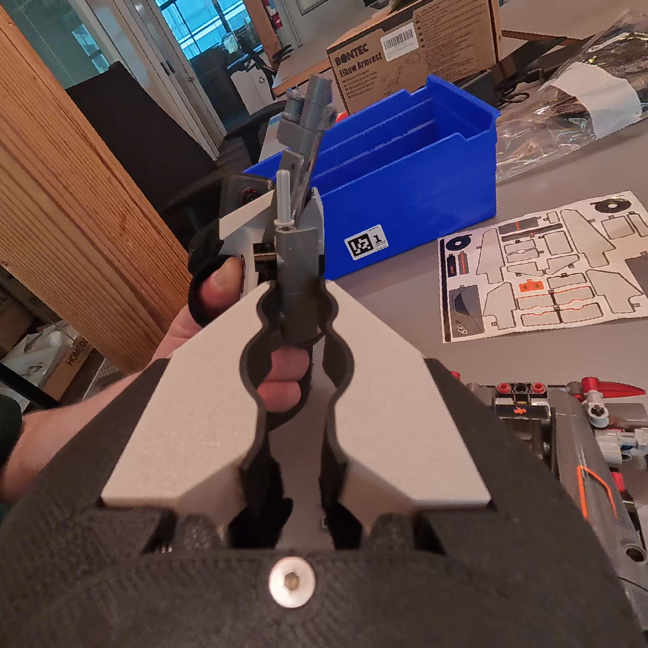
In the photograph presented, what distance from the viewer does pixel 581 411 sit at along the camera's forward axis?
18.9 cm

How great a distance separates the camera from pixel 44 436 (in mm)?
323

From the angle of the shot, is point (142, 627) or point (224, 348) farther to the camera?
point (224, 348)

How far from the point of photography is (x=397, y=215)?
38.4 centimetres

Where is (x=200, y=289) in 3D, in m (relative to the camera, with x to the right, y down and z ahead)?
(-0.072, -0.020, 0.211)

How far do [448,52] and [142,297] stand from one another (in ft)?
2.194

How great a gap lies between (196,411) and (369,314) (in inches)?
2.23

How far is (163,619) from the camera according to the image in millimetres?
45

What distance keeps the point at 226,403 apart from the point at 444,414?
0.150 feet

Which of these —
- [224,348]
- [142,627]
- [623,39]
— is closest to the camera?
[142,627]

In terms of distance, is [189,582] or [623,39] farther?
[623,39]

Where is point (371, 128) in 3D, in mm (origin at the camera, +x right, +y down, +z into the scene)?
(61, -260, 510)

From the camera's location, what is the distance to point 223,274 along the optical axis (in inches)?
8.01

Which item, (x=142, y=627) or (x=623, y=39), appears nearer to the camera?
(x=142, y=627)

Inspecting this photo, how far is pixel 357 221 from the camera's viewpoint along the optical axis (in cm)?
38.4

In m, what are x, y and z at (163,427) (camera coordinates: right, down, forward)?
(-0.032, 0.021, 0.073)

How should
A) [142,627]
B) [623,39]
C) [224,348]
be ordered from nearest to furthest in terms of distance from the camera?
[142,627]
[224,348]
[623,39]

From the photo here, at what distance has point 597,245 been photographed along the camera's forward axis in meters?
0.322

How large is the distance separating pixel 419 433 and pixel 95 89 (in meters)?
1.271

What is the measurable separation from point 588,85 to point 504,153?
0.309ft

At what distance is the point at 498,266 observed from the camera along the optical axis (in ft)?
1.142

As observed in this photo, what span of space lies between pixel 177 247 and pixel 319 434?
0.512 meters

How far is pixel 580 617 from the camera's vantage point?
0.053 meters
